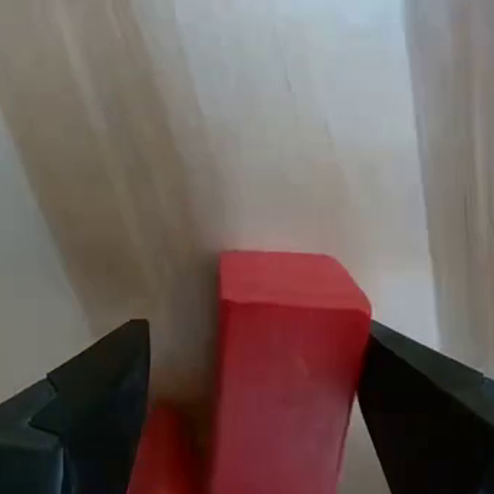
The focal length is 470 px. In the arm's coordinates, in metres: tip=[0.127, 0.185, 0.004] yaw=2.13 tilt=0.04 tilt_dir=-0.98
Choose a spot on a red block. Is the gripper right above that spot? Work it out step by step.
Red block: pixel (290, 361)
Where the gripper would land: (249, 338)
Offset right in the picture ≈ 0.007 m
Offset up in the picture ≈ 0.005 m (measured in the arm's xy plane; from this camera angle, the point appears below the landing spot)
Picture right, in the arm's axes = (cos(yaw), sin(yaw)) = (cos(2.13), sin(2.13)) = (-0.531, 0.848)
Picture up, in the arm's axes = (-sin(yaw), cos(yaw)) = (-0.848, -0.531)
Move = offset right · picture right + offset up · picture up = 0.007 · (-0.531, 0.848) + 0.005 · (-0.848, -0.531) = (-0.008, 0.003) m
Goal = tip + move = (0.127, 0.185) + (-0.008, 0.003) = (0.119, 0.188) m
Length of the move = √((-0.008)² + 0.003²) = 0.009 m
Lined up (within 0.02 m)? 0.009 < 0.02, so yes
